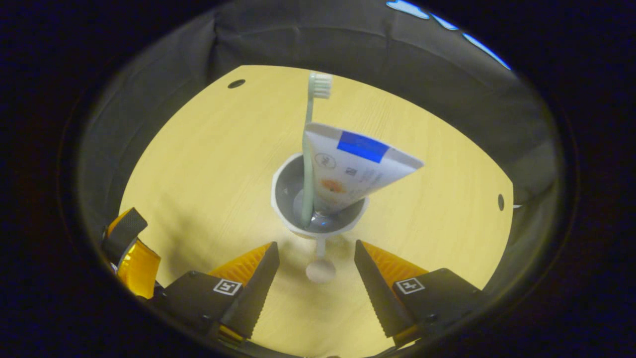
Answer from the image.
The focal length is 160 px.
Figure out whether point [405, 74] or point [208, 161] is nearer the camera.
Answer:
point [208, 161]
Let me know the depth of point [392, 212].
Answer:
about 218 mm
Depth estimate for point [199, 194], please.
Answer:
about 219 mm
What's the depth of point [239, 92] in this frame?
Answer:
about 326 mm
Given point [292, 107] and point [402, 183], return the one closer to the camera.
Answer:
point [402, 183]
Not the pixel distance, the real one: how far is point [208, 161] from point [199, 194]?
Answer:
about 72 mm
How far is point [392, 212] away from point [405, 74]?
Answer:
about 425 mm
